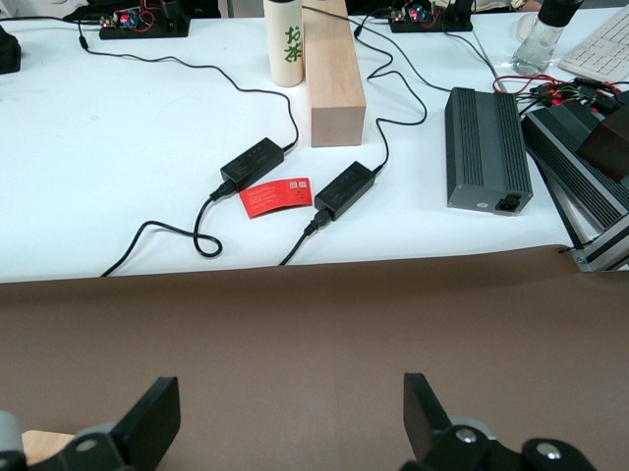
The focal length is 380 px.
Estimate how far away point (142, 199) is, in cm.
64.1
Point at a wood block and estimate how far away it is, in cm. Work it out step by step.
Position in the image: (337, 103)
Edge pixels: (305, 79), (359, 74)
Size in the image = √((359 − 305)² + (79 − 74)²) = 54 px
Real size ≈ 9.7 cm
Distance = focal length × real size / size in the image = 380 × 9.7 / 54 = 68.3 cm
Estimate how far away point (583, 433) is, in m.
0.46
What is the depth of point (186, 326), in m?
0.52
